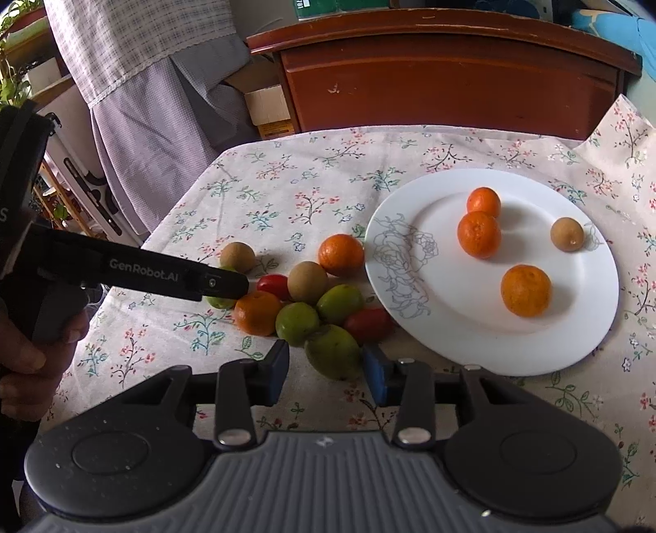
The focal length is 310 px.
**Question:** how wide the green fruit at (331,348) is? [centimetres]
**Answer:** 2.7 cm

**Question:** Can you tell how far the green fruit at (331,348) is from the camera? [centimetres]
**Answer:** 15.5 cm

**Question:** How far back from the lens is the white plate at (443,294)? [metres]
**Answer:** 0.194 m

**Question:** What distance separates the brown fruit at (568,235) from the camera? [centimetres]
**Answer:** 17.6 cm

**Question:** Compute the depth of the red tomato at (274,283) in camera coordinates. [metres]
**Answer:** 0.219 m

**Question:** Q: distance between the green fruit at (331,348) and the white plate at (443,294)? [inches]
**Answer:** 3.5 in

